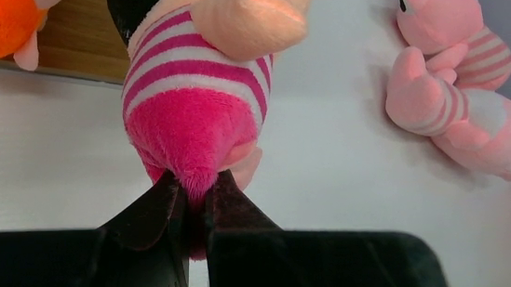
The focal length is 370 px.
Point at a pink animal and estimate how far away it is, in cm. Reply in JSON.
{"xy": [466, 122], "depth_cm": 39.8}
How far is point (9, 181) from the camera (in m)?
0.245
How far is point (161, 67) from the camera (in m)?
0.122
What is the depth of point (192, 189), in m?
0.107
